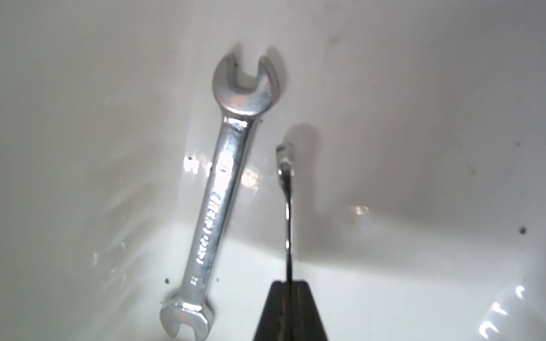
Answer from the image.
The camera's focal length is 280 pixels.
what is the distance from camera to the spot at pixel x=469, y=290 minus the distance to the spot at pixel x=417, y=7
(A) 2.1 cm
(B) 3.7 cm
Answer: B
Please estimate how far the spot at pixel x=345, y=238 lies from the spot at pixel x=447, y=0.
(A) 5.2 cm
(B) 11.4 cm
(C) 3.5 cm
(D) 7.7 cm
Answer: D
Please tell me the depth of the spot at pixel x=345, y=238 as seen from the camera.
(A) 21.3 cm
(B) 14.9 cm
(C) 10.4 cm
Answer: C
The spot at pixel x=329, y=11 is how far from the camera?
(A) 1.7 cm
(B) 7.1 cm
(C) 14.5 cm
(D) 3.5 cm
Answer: B
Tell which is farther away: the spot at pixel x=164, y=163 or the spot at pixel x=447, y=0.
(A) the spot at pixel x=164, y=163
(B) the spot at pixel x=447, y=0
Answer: A
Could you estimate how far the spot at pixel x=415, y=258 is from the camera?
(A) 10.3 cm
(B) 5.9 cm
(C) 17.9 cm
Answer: A
